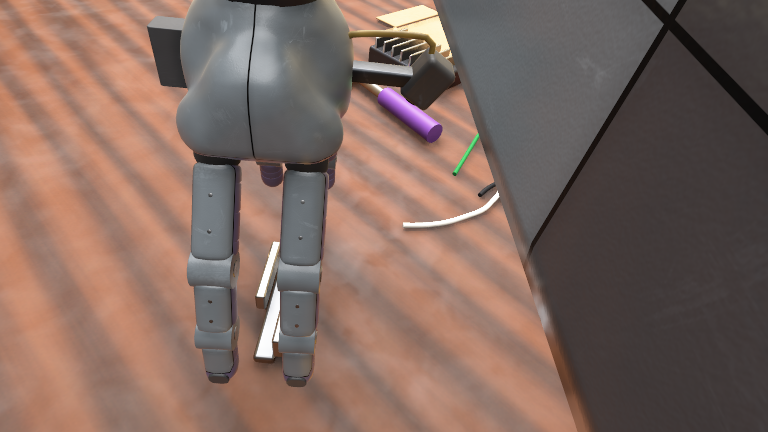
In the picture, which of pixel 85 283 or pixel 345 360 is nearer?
pixel 345 360

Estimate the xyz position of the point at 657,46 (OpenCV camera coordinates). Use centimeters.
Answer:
(2.0, -1.2, 3.4)

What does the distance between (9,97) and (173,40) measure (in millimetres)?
476

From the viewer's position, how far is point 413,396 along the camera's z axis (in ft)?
1.10

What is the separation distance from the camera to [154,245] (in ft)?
1.35

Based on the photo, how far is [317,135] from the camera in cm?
21.2

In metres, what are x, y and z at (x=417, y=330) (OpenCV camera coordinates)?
(0.027, 0.093, 0.377)

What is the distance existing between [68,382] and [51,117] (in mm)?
352

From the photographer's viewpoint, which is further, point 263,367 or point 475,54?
point 263,367

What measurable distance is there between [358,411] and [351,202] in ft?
0.71

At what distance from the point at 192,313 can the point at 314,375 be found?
111 mm

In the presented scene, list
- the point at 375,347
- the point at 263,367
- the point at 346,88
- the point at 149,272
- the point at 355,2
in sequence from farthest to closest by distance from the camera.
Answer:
the point at 355,2
the point at 149,272
the point at 375,347
the point at 263,367
the point at 346,88

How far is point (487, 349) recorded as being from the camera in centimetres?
37.1

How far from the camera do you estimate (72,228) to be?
0.41m

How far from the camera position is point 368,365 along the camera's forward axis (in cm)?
35.0

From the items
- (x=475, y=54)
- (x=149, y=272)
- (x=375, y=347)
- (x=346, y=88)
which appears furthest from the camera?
(x=149, y=272)

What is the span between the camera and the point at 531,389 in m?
0.35

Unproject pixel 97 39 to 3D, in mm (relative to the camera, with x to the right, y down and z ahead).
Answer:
(-418, -258, 678)

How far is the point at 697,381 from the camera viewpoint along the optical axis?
3.0 cm

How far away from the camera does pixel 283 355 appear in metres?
0.26

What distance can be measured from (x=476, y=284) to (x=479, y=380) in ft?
0.30

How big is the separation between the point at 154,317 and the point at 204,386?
7.5 cm

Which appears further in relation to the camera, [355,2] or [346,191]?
[355,2]
